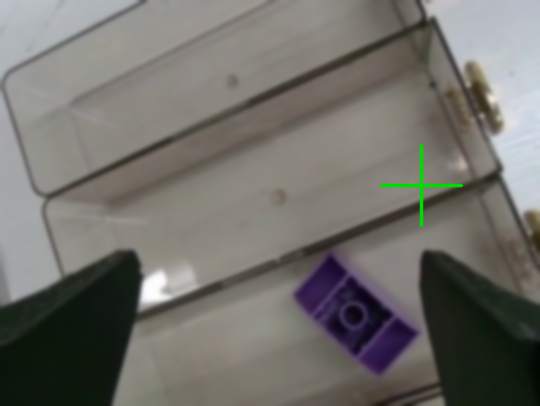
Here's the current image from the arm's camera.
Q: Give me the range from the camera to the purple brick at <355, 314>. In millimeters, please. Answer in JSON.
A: {"value_mm": 270}
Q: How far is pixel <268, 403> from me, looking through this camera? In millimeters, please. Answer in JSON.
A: {"value_mm": 315}
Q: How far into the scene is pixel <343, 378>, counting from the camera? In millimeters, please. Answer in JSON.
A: {"value_mm": 302}
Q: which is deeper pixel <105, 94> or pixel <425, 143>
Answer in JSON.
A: {"value": "pixel <105, 94>"}
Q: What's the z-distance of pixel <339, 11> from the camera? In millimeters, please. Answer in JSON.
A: {"value_mm": 319}
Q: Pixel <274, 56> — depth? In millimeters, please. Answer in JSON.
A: {"value_mm": 329}
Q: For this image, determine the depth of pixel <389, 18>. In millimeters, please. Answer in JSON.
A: {"value_mm": 312}
